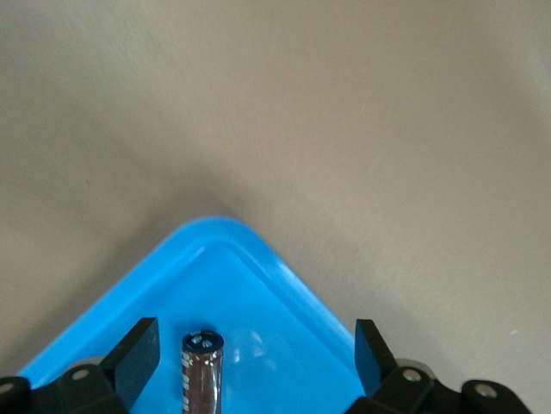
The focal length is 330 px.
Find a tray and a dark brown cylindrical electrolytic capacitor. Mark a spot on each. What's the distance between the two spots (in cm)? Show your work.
Tray: at (213, 276), depth ≈ 23.9 cm
Dark brown cylindrical electrolytic capacitor: at (201, 347), depth ≈ 22.8 cm
Gap in the image plane ≈ 4.7 cm
Depth gap = 23.9 − 22.8 = 1.1 cm
Total distance = √(gap in the image plane² + depth gap²) = √(4.7² + 1.1²) = 4.8 cm
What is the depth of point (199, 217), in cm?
23.4
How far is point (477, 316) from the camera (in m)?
0.279
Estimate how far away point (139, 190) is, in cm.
22.6
